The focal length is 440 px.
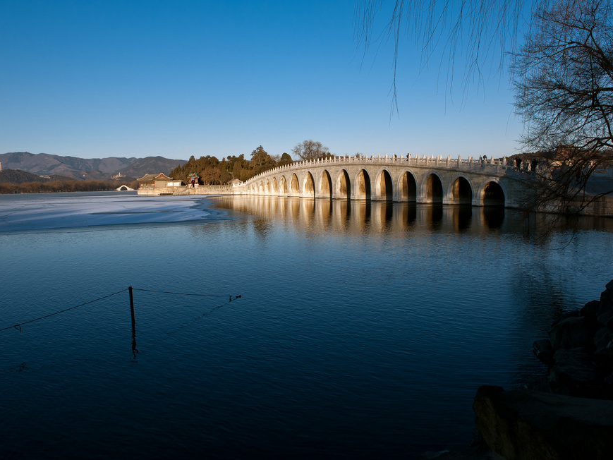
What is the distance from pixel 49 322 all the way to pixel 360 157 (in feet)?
143

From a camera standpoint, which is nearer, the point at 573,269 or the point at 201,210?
the point at 573,269

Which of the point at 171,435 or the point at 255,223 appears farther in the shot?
the point at 255,223

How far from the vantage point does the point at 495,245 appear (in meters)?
18.6

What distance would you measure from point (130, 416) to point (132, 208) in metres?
52.2

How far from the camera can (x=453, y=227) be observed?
2464 cm

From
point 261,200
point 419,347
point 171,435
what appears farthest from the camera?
point 261,200

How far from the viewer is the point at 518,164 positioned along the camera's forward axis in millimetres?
30922

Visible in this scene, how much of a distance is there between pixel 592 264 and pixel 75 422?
48.2 ft

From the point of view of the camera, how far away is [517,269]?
13971 millimetres

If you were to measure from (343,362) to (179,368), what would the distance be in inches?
111

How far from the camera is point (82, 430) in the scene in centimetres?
597

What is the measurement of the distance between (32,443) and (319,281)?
28.0ft

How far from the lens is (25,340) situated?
9.25 meters

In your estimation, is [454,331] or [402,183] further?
[402,183]

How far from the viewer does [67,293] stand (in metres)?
12.9

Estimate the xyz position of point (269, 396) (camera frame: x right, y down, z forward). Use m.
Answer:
(-0.54, 2.45, 6.58)

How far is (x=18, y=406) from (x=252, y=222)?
86.5 feet

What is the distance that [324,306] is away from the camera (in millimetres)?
10821

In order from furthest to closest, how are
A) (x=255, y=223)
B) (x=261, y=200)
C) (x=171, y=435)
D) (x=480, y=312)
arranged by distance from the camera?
(x=261, y=200)
(x=255, y=223)
(x=480, y=312)
(x=171, y=435)

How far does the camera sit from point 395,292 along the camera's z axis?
11815 mm

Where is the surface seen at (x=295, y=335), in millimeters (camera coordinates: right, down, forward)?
(-223, 2120, 8945)

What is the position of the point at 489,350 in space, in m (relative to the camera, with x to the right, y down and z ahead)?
(3.23, 2.13, 7.74)
